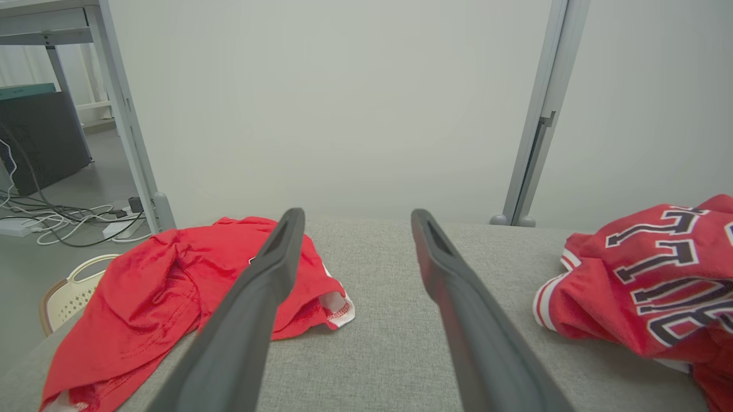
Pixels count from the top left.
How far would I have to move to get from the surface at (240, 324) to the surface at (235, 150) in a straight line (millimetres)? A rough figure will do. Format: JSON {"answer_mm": 747}
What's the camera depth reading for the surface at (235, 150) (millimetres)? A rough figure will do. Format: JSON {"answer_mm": 723}
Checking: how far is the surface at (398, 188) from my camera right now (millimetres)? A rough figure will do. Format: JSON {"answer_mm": 716}
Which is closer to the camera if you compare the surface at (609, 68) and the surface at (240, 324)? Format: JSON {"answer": "surface at (240, 324)"}
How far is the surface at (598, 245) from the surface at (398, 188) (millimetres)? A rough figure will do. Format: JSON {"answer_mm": 495}
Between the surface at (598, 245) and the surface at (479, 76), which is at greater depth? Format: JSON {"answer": "surface at (479, 76)"}
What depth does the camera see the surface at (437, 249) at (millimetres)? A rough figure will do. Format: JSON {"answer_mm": 84}
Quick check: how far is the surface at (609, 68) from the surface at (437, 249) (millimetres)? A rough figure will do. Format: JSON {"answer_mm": 725}
